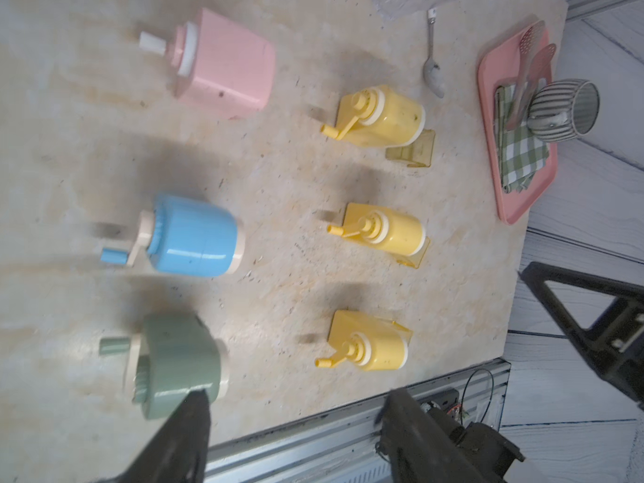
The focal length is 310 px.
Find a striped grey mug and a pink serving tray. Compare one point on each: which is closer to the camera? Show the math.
Striped grey mug: at (564, 109), depth ~ 52.6 cm
Pink serving tray: at (519, 209), depth ~ 62.8 cm
Compare the depths: 52.6 < 62.8
Closer: striped grey mug
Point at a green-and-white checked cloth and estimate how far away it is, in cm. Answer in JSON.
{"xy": [519, 152], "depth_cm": 59.2}
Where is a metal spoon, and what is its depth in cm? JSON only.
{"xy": [431, 64], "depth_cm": 45.2}
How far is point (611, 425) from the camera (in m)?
0.591
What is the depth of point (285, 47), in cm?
34.2
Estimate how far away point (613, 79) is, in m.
0.601
